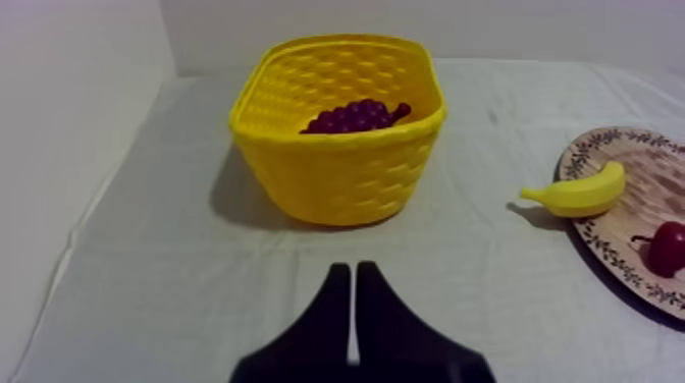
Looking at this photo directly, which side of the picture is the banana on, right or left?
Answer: Right
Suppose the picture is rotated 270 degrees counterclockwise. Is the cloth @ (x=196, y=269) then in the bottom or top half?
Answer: Top
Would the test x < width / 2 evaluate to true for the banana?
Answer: No
